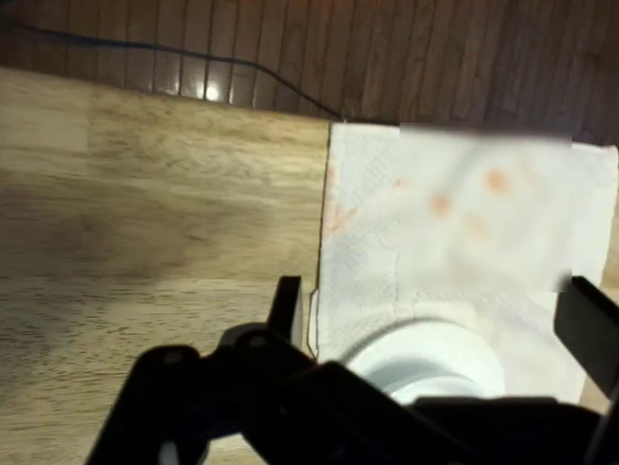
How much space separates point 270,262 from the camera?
319 mm

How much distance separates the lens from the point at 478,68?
1407mm

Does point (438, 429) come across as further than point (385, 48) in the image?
No

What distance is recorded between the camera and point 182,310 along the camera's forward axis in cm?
30.9

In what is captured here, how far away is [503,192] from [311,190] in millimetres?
154

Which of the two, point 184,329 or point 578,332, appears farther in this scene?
point 184,329

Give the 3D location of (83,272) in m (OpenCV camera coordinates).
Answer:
(-0.131, 0.023, 0.287)

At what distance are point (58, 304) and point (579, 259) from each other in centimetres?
39.7

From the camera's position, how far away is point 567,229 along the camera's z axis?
0.384 metres

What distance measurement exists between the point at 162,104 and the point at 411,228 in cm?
18.4

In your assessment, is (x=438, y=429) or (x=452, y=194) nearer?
(x=438, y=429)

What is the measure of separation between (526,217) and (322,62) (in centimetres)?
100.2

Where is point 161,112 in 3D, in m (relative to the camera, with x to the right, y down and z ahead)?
(-0.085, -0.070, 0.281)

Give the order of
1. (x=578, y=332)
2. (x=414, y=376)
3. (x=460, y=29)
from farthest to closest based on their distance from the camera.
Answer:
(x=460, y=29) > (x=414, y=376) > (x=578, y=332)

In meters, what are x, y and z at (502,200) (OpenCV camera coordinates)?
(0.150, -0.025, 0.358)

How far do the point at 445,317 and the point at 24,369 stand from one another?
0.284 metres

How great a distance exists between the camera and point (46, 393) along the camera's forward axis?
0.969ft

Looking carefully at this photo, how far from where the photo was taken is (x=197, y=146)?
29.0 cm

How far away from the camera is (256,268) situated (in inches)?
12.49

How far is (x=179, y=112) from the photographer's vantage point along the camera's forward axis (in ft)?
0.934

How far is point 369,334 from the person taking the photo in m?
0.348

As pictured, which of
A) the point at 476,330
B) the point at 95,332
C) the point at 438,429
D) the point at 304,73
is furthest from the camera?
the point at 304,73

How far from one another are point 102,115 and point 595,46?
1.739 meters
